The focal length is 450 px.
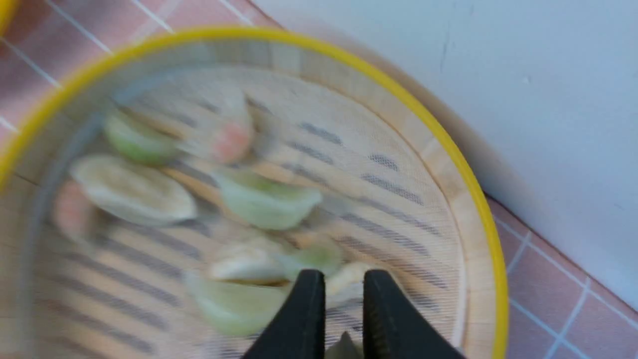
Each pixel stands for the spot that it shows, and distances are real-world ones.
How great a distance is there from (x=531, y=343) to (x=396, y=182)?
0.135 meters

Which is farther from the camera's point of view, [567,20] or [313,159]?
[313,159]

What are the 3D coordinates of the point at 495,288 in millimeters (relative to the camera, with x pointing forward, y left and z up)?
(226, -83, -50)

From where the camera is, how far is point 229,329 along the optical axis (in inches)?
8.84

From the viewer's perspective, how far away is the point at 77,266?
24.2 cm

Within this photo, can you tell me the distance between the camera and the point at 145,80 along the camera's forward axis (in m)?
0.244

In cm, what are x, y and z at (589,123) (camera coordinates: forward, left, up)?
(20.6, -11.9, 2.9)

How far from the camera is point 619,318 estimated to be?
291 mm

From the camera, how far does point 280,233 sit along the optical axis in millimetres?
236

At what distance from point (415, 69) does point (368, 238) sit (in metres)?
0.098

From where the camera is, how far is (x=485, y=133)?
25.9 cm

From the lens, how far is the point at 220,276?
0.736ft

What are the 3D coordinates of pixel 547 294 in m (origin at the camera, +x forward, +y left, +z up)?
(0.291, -0.140, -0.069)

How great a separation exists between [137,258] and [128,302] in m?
0.023

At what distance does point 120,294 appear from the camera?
0.241 m

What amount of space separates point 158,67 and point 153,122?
0.029 meters

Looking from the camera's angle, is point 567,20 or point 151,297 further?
point 151,297

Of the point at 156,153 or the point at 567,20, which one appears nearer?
the point at 567,20

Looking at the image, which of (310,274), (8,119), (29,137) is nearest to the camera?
(310,274)

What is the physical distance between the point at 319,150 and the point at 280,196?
0.122ft

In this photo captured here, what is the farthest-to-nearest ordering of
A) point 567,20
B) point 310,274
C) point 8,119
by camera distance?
point 8,119 → point 567,20 → point 310,274

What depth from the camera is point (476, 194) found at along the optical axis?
0.236 m

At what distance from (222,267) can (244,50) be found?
117 millimetres
